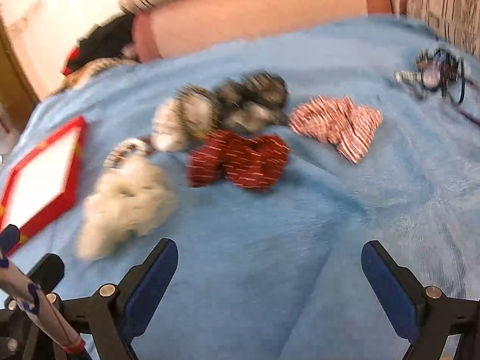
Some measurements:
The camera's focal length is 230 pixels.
In the real world, how long is the scrunchies, in cm?
8.9 cm
Wider than 2 cm? I mean the scrunchies. True or false?
true
What's the range from the camera to the scrunchies, in cm?
19.9 cm
